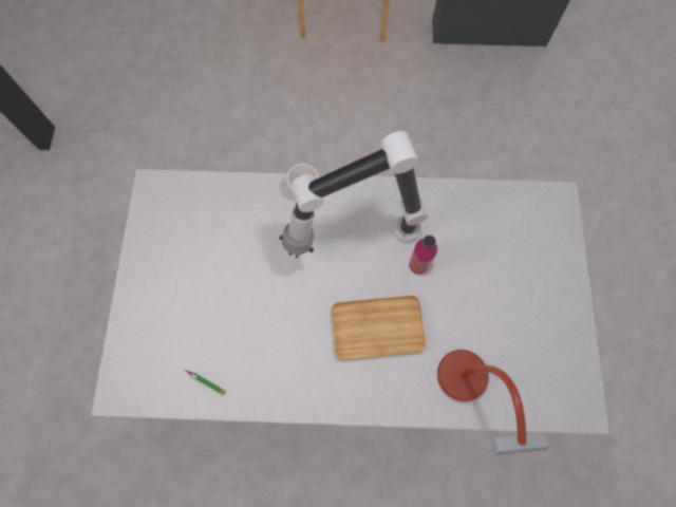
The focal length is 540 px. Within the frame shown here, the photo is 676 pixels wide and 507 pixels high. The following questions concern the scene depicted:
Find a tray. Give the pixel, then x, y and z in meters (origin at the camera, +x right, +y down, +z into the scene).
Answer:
[377, 327], at (0.101, 0.189, 1.367)

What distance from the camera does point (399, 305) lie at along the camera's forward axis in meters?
1.387

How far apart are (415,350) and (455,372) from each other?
0.361ft

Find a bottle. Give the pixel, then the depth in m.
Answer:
(423, 255), 1.296 m

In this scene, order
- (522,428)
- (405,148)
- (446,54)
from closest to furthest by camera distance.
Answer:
(522,428) < (405,148) < (446,54)

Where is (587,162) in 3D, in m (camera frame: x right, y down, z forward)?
(1.091, -0.399, 2.352)

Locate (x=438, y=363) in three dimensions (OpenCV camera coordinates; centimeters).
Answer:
(25.0, 27.3, 133.2)

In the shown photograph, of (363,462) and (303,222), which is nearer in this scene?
(303,222)

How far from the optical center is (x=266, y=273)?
4.661 feet

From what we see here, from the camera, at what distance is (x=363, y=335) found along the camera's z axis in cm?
136.1

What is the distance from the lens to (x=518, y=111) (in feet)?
8.012

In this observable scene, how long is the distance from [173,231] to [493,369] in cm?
90.2

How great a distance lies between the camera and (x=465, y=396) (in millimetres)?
1294

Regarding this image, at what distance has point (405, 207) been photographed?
127.4 centimetres

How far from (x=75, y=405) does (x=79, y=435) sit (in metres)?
0.113

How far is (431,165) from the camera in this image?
2.349m

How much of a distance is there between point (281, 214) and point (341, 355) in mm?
418

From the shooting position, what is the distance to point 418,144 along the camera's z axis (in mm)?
2385
